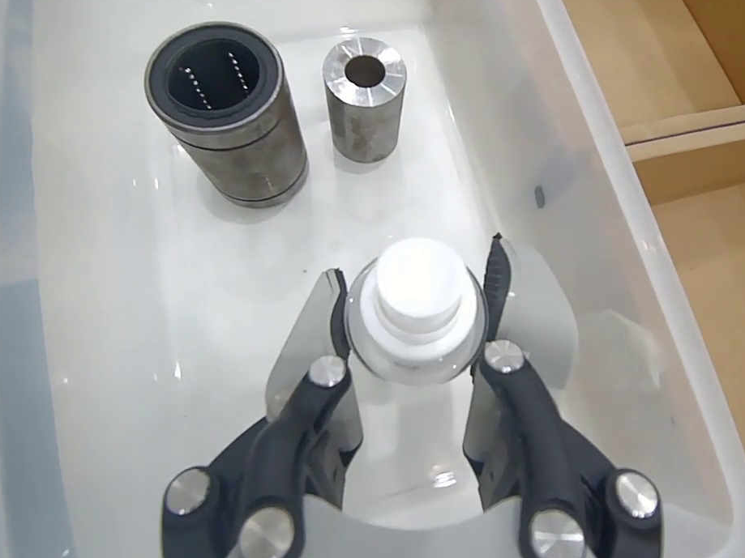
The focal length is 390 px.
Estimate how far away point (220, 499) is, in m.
0.068
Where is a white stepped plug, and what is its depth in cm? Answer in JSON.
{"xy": [416, 310], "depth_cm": 9.0}
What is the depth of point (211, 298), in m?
0.195
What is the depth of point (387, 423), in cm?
19.2
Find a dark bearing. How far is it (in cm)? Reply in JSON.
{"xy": [226, 115], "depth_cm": 14.3}
